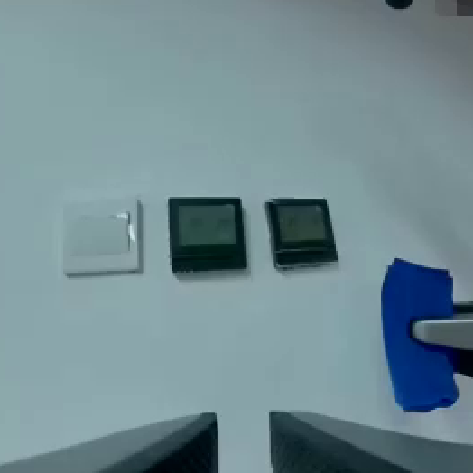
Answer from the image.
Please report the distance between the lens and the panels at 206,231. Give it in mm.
Close to 315 millimeters.
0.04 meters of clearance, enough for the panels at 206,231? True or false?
False
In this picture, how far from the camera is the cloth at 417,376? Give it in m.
Around 0.24 meters.
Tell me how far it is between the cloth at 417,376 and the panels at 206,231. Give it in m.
About 0.28 meters apart.
